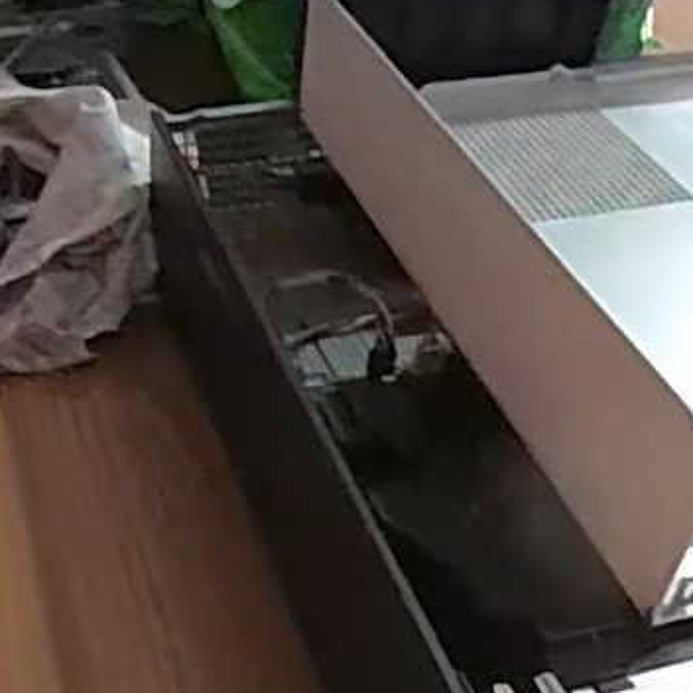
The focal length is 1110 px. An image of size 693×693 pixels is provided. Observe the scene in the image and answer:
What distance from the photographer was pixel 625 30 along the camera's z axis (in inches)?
28.20

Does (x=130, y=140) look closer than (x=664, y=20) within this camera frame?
Yes

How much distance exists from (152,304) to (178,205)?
55 millimetres

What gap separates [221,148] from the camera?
58.6cm

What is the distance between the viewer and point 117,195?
58.4 centimetres

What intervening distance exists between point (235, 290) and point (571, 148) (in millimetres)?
187

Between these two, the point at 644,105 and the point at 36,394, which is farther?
the point at 644,105

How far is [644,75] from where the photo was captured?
2.080ft

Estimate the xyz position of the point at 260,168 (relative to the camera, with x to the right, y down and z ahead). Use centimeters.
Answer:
(-4.6, -9.3, 58.7)

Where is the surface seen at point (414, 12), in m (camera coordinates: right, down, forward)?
(0.041, -0.206, 0.709)

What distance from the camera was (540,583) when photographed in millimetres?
370

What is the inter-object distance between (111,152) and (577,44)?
32.0 cm

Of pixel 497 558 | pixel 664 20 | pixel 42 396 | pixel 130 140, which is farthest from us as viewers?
pixel 664 20

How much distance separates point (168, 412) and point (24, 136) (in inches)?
7.56

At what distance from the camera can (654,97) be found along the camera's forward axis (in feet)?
2.063

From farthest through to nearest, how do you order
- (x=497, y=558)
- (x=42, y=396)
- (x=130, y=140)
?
(x=130, y=140) → (x=42, y=396) → (x=497, y=558)

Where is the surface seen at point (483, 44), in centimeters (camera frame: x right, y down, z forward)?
(8.5, -19.2, 73.2)

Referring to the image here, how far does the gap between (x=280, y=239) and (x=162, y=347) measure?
0.084m

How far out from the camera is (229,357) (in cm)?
55.4

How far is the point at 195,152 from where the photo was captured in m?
0.587

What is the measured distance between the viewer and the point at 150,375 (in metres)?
0.553

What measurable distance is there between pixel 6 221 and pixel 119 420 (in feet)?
0.503
